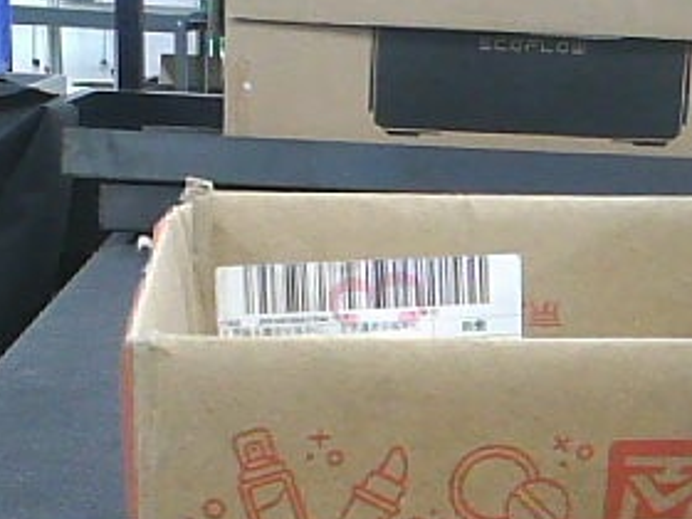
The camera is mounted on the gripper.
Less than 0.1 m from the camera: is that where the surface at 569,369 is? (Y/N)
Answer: N.
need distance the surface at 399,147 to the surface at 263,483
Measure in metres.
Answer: They're about 0.674 m apart.
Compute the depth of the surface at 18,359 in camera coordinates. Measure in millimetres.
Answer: Estimated at 671 mm.
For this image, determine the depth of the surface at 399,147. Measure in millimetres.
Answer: Estimated at 900 mm.
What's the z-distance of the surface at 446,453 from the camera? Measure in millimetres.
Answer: Its depth is about 238 mm.
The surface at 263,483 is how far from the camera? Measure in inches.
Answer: That's 9.5 in.
